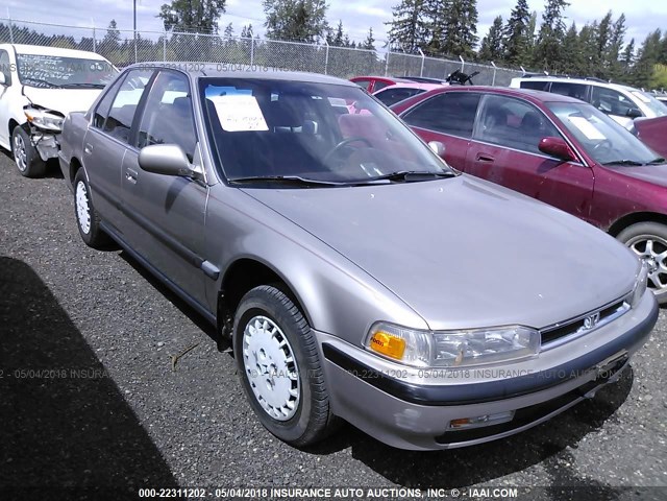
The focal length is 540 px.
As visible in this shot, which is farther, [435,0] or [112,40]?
[435,0]

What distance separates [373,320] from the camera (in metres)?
1.93

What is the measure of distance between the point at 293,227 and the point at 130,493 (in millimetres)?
1248

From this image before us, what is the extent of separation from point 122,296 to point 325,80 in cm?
204

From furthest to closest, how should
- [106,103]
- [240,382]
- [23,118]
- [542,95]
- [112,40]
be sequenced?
1. [112,40]
2. [23,118]
3. [542,95]
4. [106,103]
5. [240,382]

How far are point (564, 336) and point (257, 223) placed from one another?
1362 millimetres

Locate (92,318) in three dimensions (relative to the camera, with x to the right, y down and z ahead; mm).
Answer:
(-1542, 436, 3451)

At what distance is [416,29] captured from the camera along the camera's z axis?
59.8m

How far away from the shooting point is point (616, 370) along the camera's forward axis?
247 centimetres

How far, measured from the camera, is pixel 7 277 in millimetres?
3955

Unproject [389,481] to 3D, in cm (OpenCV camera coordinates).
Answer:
(24, 98, 229)

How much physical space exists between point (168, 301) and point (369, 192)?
1757 millimetres

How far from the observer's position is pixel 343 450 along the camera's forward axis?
2449 millimetres

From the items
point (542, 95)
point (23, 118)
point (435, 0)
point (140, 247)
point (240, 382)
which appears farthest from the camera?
point (435, 0)

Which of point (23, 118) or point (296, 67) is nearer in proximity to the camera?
point (23, 118)

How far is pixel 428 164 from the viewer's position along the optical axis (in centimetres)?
339

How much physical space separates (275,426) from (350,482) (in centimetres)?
42

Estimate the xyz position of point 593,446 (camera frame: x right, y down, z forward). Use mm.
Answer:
(1242, 934, 2580)

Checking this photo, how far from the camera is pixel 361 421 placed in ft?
6.72

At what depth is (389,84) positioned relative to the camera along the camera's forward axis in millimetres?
11195

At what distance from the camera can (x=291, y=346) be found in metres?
2.25

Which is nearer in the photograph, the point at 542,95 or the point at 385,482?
the point at 385,482

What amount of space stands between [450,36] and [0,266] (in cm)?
6106
